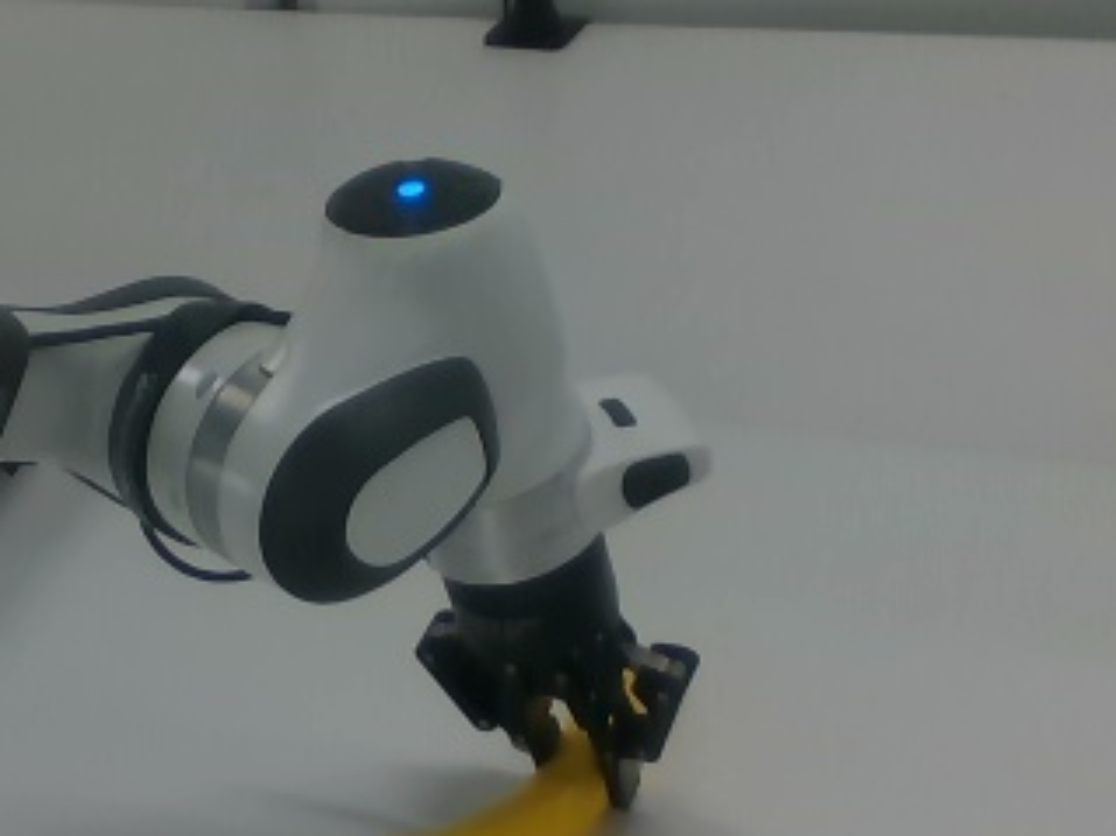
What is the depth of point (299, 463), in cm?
78.3
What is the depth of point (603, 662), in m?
0.952
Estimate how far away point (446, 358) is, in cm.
81.0
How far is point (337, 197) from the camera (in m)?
0.828
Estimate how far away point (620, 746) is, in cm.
99.2
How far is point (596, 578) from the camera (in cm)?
92.6
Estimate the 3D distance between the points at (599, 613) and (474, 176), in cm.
22.0
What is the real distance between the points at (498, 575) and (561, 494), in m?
0.045
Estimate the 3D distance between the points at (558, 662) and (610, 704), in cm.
4.1
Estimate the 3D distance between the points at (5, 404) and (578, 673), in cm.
30.7
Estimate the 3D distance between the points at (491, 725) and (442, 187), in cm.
31.4
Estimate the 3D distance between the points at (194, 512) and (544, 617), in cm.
18.3
